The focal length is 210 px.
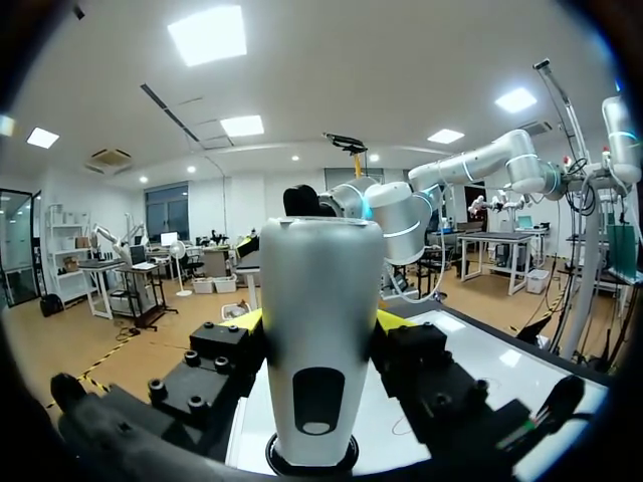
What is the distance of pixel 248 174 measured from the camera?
4799mm

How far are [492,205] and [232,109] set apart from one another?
4.106 meters

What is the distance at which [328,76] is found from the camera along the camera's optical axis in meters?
1.817

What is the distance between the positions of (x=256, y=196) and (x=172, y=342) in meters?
3.876

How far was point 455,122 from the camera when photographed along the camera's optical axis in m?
2.693

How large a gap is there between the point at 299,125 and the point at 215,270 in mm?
3009

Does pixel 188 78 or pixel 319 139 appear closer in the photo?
pixel 188 78

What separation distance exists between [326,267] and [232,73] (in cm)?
231.7

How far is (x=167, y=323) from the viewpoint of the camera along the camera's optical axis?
193.3cm

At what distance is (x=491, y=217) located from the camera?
4.700m

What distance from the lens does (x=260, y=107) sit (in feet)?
7.621

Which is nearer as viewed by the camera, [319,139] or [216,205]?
[319,139]

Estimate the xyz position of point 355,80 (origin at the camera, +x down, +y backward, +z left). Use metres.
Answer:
(-1.713, -1.900, -0.379)

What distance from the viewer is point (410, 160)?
15.814ft

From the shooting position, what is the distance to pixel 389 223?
16.20 inches

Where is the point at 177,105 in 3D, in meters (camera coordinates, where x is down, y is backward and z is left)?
(-1.518, -1.735, 1.699)

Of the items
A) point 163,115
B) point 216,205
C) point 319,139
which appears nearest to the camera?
point 163,115

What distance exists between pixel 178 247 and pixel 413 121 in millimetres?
4588

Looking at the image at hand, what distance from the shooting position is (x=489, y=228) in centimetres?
477.4

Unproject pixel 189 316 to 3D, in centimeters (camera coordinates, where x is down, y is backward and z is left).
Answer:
(108.4, -224.3, 172.5)

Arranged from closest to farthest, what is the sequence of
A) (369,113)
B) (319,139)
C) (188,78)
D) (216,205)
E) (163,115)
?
(188,78), (163,115), (369,113), (319,139), (216,205)

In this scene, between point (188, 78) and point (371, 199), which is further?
point (188, 78)
